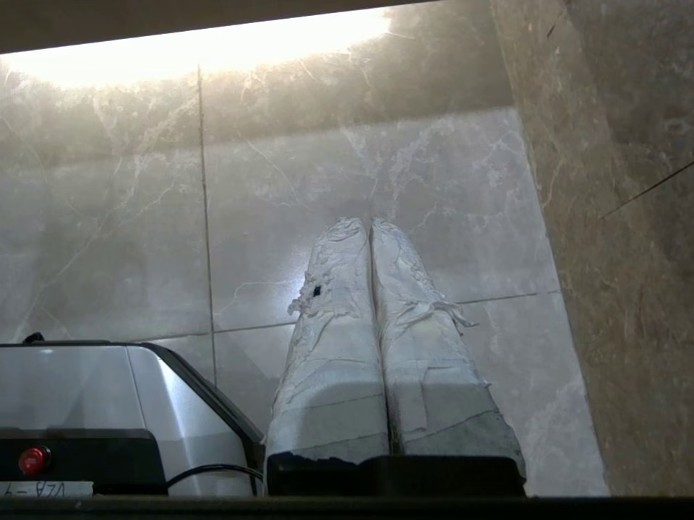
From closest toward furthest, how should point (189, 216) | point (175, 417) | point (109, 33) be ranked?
point (175, 417), point (109, 33), point (189, 216)

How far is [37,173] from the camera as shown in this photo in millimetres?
809

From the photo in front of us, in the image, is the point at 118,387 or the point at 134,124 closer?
the point at 118,387

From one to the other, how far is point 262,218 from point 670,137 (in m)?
0.574

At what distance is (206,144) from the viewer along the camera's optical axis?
0.829 m

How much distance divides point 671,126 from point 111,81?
0.885m

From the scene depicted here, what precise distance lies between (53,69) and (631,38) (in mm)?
948

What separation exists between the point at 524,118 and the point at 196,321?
66.5 centimetres

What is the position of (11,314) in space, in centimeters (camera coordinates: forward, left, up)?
(74.8, 56.2, -9.1)

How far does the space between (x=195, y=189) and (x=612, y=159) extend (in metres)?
0.638

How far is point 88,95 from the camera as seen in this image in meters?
0.848

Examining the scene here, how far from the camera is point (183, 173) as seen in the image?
815 mm

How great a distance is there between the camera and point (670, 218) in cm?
52.3

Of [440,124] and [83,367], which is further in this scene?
[440,124]

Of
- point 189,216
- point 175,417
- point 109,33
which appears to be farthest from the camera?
point 189,216

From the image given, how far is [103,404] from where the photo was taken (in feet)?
1.595

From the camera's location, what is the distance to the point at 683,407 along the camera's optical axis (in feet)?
1.810

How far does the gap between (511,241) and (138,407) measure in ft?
2.024

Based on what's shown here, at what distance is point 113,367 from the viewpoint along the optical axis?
496mm

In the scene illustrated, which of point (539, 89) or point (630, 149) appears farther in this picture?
point (539, 89)

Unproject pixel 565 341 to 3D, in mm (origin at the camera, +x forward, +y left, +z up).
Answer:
(756, -349, -130)

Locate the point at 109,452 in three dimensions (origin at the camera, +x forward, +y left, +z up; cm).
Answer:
(47.8, 25.1, -20.4)

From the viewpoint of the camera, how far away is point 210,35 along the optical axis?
884 mm
